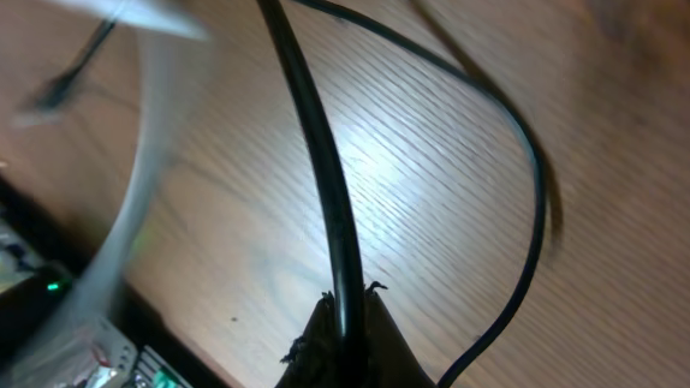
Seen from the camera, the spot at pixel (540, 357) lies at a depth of 209 mm.
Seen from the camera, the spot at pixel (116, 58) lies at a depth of 256 mm.
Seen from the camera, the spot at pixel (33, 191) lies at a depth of 380 mm.
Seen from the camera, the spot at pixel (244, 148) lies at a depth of 239 mm.
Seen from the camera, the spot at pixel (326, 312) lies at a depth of 83 mm.
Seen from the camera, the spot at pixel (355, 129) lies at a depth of 202 mm.
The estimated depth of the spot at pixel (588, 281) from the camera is 182 mm.
